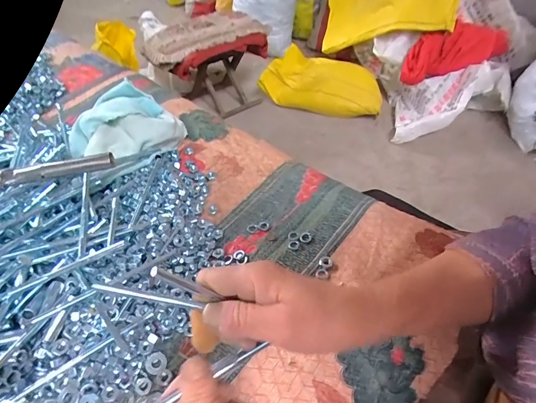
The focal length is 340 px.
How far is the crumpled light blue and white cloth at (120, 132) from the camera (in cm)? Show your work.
Edge pixels: (160, 105), (96, 178)
True size ≈ 14.2 cm
Size in pixels = sqrt((160 - 96)^2 + (178 - 105)^2) = 97 px
Depth = focal length * true size / size in pixels = 340 * 14.2 / 97 = 49.8 cm
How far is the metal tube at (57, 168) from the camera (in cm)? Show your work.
Edge pixels: (0, 179), (114, 160)
True size ≈ 12.1 cm
Size in pixels = sqrt((114 - 0)^2 + (179 - 160)^2) = 116 px
Depth = focal length * true size / size in pixels = 340 * 12.1 / 116 = 35.5 cm
